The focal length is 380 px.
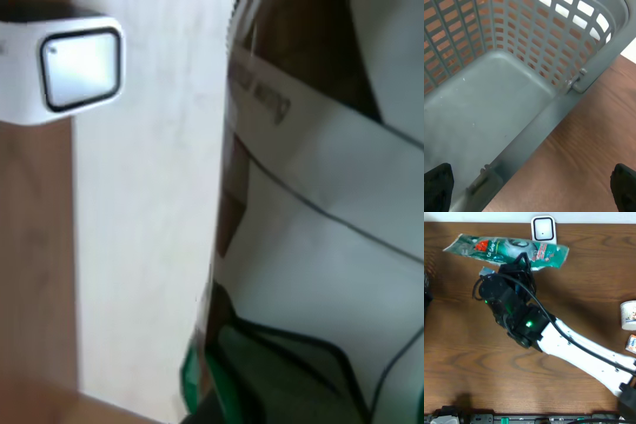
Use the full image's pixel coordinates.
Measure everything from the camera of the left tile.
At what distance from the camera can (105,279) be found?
68.2 centimetres

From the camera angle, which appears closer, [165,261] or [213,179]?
[213,179]

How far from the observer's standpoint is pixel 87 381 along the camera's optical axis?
2.934ft

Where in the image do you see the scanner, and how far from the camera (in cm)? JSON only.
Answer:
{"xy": [42, 64], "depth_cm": 34.0}

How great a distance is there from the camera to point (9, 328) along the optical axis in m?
0.57

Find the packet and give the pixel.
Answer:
(402,224)

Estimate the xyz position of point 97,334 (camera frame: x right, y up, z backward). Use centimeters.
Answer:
(-21.9, -23.9, -78.1)

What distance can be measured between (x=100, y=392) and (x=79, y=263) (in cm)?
39.3

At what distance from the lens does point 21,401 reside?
2.280 feet

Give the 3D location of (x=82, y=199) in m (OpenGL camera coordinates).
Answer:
(-0.189, 0.018, -0.598)

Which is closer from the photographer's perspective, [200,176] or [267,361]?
[267,361]

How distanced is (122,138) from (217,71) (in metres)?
0.16

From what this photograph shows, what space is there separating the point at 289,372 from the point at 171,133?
17.32 inches

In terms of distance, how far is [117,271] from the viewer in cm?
65.9

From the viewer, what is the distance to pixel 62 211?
1.930ft

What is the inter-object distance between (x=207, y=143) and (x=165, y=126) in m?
0.06

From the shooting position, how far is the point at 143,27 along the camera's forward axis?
429mm

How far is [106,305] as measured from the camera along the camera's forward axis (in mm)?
721

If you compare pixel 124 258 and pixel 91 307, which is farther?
pixel 91 307
